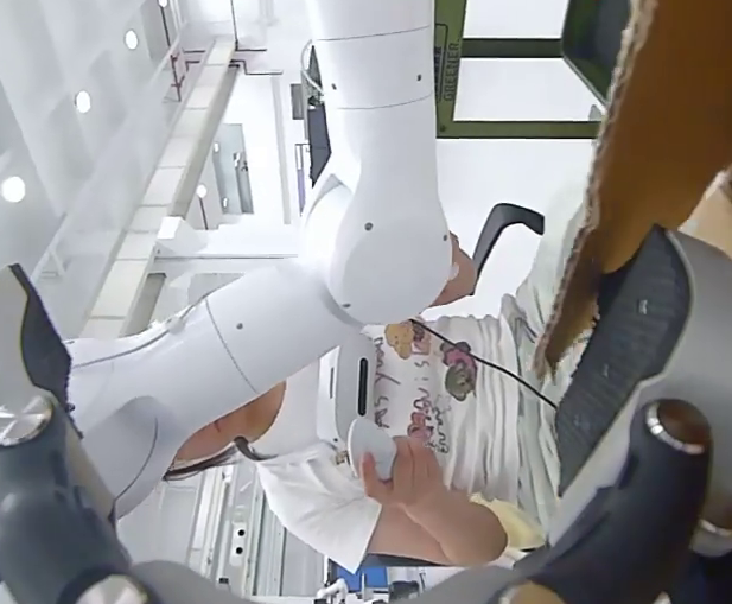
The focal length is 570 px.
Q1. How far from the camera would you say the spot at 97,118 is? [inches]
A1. 234.7

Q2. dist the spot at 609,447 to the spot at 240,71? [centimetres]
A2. 746.1

